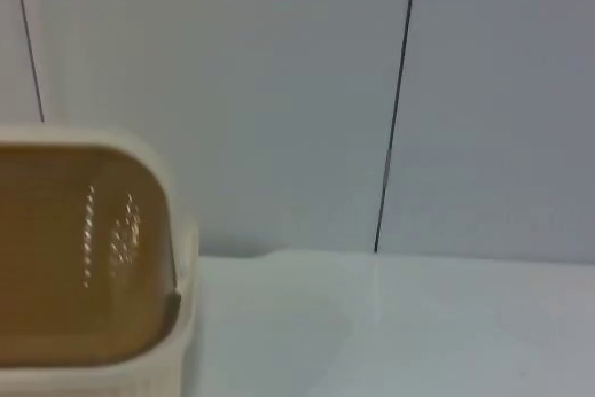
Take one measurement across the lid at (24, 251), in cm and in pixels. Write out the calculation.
Real size ≈ 17.4 cm
Endpoints: (24, 129), (24, 365)
Size in pixels = 365 - 129 = 236 px
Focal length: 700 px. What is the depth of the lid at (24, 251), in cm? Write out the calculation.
Distance = focal length · real size / size in pixels = 700 · 17.4 / 236 = 51.6 cm
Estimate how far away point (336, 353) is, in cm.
70.3
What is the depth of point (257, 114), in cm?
76.7
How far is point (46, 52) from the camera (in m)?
0.75
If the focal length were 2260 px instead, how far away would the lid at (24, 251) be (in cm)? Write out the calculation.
Distance = focal length · real size / size in pixels = 2260 · 17.4 / 236 = 166.6 cm
